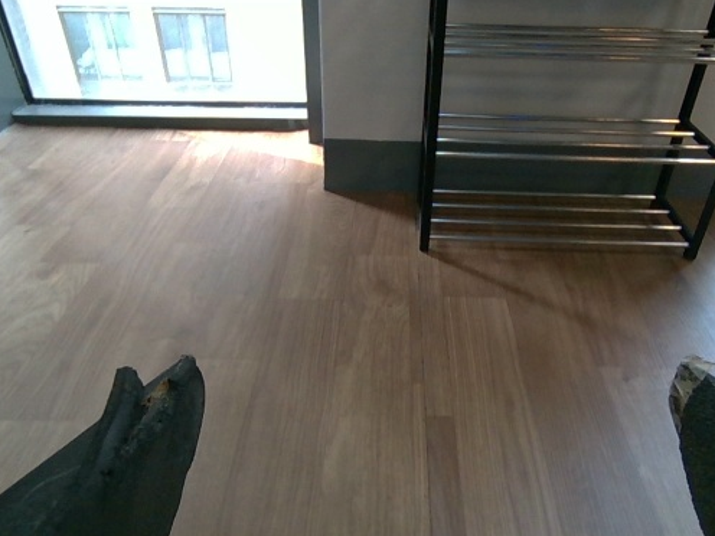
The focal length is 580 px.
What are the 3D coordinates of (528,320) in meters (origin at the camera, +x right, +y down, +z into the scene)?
(0.263, 0.081, 0.878)

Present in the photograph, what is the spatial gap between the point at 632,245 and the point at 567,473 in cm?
55.6

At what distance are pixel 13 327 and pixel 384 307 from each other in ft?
1.864

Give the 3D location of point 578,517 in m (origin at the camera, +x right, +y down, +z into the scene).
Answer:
(0.240, 0.271, 0.616)

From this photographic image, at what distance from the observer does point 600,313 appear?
887 millimetres

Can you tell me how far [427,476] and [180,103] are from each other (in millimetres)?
1456

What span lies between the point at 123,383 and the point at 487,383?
0.734m

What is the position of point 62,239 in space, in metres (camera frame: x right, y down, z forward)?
(-0.568, -0.055, 1.126)

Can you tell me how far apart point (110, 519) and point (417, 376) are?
0.731 metres

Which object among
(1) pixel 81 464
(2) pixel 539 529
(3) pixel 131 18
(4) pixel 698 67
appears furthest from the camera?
(3) pixel 131 18

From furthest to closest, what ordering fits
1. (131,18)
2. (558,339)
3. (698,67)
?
(131,18), (698,67), (558,339)

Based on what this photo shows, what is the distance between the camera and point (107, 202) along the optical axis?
1.257 m

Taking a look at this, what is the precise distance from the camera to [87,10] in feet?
5.426

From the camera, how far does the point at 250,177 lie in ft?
4.450

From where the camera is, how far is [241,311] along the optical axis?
0.913 meters

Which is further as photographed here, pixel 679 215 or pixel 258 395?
pixel 679 215

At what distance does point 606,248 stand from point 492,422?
0.494 m

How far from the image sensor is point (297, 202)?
1.240 meters

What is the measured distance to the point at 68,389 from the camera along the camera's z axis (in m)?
0.782

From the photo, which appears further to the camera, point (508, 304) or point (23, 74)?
point (23, 74)

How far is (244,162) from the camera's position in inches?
56.45

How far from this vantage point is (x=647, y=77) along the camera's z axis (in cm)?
112.8
